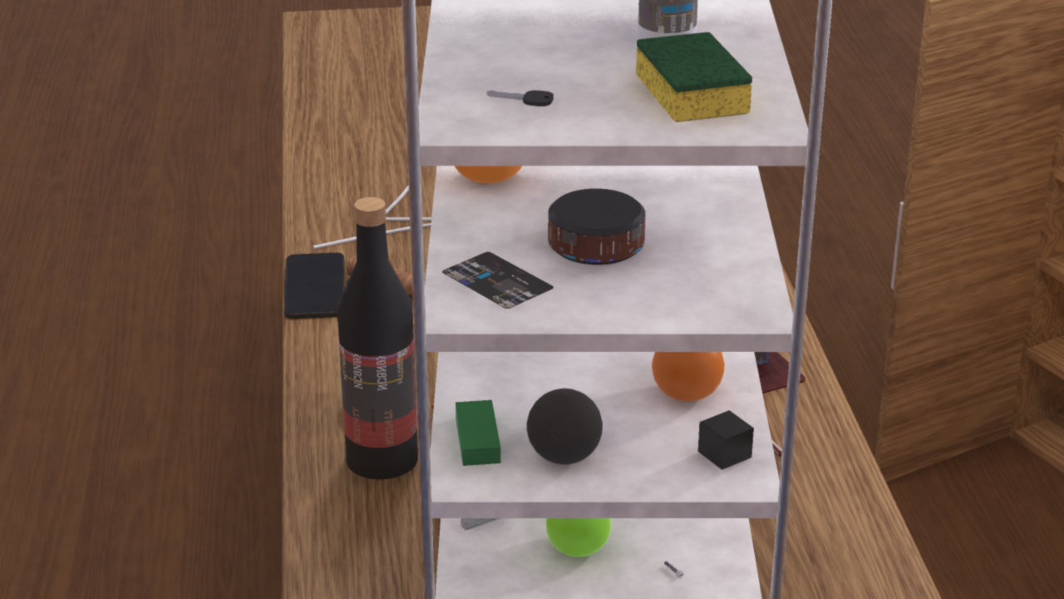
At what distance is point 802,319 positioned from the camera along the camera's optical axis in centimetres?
149.7

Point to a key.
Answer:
(527, 97)

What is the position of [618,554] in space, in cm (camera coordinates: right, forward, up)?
(8.4, 180.1, -24.6)

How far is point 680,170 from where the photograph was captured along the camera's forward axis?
1.767m

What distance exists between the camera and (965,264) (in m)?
2.992

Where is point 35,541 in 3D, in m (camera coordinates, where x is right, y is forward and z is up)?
(-0.798, 2.999, -0.388)

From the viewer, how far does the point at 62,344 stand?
352.1cm

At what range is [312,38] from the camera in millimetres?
2977

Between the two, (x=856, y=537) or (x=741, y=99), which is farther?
(x=856, y=537)

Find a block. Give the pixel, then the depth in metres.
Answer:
(477,433), 1.653 metres

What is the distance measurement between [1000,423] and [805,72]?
5.316ft

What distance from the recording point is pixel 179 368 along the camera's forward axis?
3450mm

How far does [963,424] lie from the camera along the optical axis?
3.174 m

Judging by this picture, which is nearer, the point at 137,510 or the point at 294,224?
the point at 294,224

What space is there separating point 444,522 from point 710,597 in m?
0.279

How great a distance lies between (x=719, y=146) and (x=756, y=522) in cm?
56.9

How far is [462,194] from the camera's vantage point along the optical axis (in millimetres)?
1725

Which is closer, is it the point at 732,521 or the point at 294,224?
the point at 732,521

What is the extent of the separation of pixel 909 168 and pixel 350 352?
4.118 ft
